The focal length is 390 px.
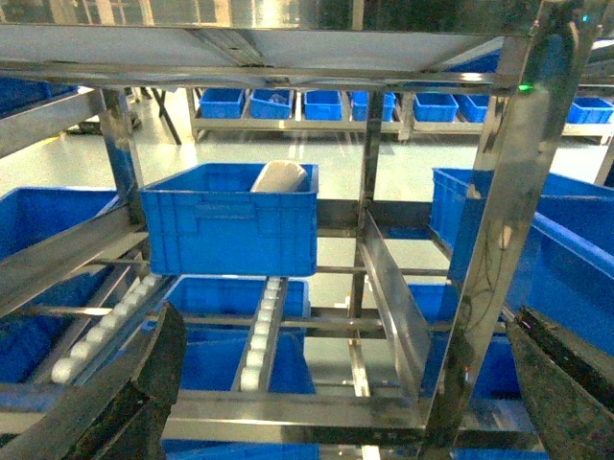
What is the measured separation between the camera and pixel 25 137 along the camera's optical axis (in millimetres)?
743

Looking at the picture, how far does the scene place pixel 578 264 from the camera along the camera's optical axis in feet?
1.48

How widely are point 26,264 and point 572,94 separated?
0.86 meters

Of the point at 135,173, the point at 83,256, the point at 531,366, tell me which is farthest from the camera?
the point at 135,173

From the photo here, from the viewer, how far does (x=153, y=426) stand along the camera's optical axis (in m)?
0.08

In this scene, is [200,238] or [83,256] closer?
[200,238]

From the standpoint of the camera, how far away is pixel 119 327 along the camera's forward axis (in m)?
0.58

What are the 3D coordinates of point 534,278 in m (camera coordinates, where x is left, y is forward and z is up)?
(-0.312, 0.548, -0.059)

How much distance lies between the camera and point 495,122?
260 mm

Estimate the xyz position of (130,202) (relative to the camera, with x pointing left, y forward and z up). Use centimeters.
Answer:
(51.7, 107.7, 9.8)

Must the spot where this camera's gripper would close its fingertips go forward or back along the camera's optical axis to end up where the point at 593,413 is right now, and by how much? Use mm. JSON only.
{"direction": "back", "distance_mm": 30}

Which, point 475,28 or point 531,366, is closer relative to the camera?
point 531,366

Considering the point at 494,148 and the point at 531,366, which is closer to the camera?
the point at 531,366

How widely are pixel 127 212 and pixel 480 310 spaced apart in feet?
3.29

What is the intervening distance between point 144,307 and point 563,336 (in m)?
0.68

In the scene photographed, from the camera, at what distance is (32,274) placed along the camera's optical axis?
28.66 inches

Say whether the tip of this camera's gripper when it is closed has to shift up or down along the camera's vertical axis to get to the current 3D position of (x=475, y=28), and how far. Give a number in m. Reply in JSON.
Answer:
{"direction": "up", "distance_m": 0.144}

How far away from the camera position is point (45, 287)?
73.1 cm

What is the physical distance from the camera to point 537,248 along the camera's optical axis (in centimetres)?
53.8

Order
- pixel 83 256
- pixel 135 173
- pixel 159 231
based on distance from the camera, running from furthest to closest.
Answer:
pixel 135 173
pixel 83 256
pixel 159 231

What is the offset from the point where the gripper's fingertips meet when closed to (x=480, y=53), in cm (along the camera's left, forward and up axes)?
(-13.8, 24.3, 18.8)

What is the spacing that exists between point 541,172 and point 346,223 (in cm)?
86.4

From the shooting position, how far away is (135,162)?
3.417 ft

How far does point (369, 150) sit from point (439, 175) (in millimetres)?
198

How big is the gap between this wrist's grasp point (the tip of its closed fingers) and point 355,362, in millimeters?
1138

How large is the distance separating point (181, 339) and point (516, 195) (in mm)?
253

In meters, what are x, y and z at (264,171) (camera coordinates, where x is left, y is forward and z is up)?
(0.133, 0.996, 0.172)
